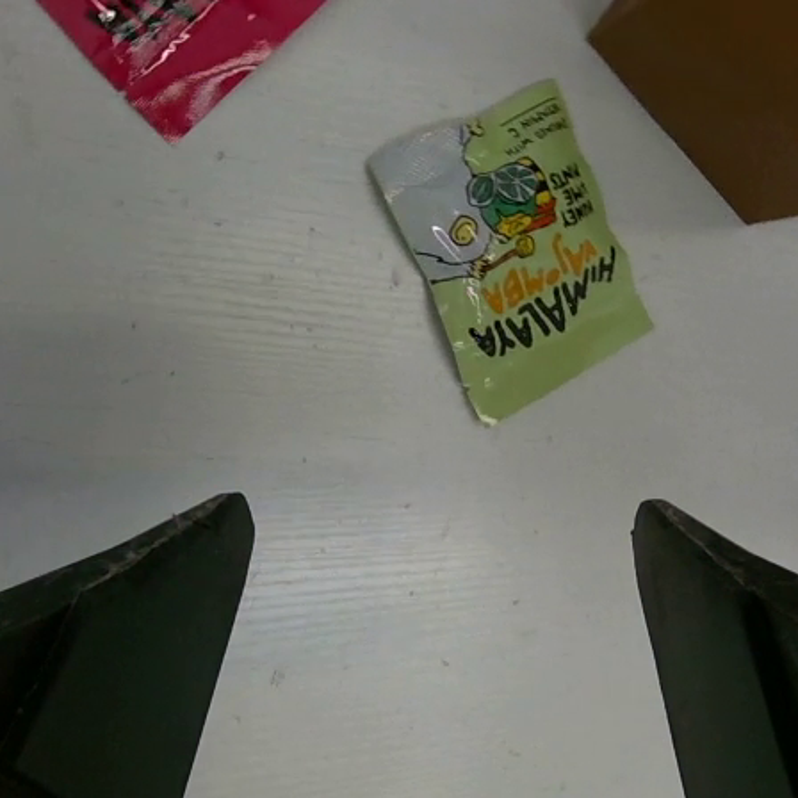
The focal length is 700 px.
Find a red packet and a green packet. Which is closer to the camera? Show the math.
Red packet: pixel (175, 54), depth ≈ 21.3 cm
Green packet: pixel (490, 195), depth ≈ 25.2 cm
Comparison: 21.3 < 25.2
Closer: red packet
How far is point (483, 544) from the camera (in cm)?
28.1
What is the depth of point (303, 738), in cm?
26.1
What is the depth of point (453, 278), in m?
0.254
